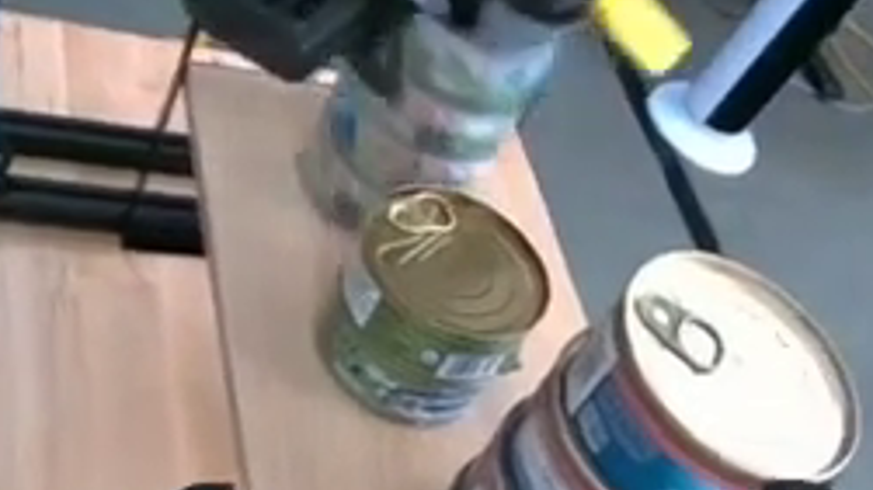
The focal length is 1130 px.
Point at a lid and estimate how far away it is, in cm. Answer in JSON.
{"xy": [739, 363], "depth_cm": 35.2}
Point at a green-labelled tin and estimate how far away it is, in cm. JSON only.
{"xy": [436, 311], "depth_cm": 45.6}
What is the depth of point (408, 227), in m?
0.48
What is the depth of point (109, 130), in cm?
70.2
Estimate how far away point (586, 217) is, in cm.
235.7
